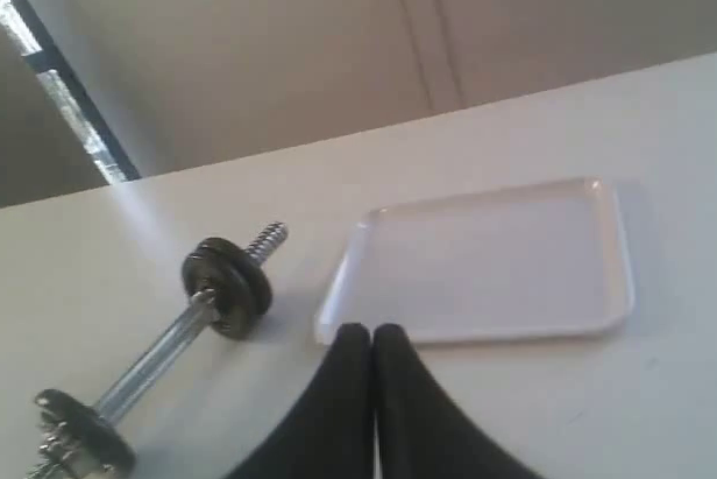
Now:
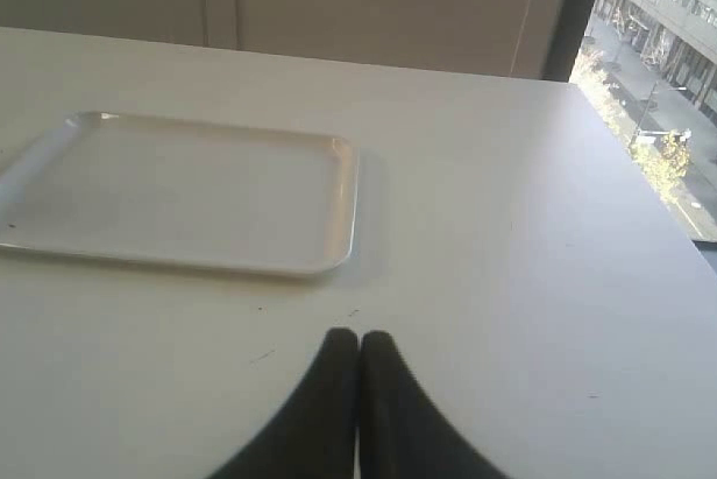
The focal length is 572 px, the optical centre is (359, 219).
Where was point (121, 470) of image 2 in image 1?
out of view
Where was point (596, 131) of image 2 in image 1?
out of view
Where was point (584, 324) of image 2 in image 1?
out of view
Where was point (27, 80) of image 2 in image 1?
[315, 191]
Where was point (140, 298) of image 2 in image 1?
[463, 371]
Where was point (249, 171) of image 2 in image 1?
[513, 234]
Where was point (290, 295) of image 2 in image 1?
[588, 352]
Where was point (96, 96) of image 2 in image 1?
[368, 191]
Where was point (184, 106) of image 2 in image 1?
[438, 182]
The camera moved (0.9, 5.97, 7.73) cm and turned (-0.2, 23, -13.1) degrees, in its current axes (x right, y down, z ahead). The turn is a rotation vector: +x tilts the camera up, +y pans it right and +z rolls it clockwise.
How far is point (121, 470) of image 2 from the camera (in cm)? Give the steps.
In image 1: out of view, so can't triangulate
Depth ~ 25.6 cm
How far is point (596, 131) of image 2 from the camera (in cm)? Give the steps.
In image 1: out of view, so can't triangulate
Depth ~ 58.3 cm
